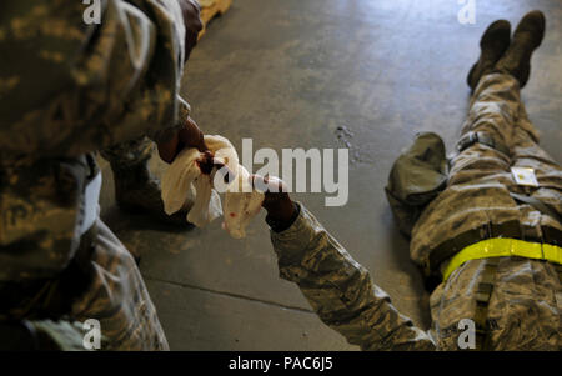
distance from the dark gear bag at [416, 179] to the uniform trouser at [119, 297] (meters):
1.04
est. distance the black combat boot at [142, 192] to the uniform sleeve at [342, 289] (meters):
0.82
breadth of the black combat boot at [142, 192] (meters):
0.13
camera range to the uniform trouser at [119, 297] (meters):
1.09
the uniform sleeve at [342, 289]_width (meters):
0.13
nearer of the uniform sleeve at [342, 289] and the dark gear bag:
uniform sleeve
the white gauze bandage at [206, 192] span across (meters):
0.19
